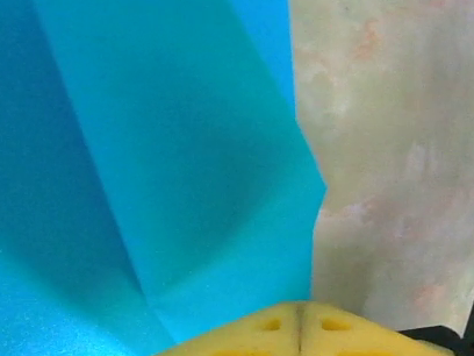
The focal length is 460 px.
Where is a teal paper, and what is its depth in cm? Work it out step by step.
Position in the image: (203, 159)
Endpoints: (85, 138), (265, 67)
Apparent size = sqrt((265 - 85)^2 + (138 - 67)^2) = 193 px
True size ≈ 4.4 cm
Distance from the camera = focal length * true size / apparent size = 460 * 4.4 / 193 = 10.5 cm
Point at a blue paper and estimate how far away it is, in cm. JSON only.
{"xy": [37, 314], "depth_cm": 8.8}
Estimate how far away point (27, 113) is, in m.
0.080
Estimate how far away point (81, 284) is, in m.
0.092
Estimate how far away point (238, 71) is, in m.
0.104
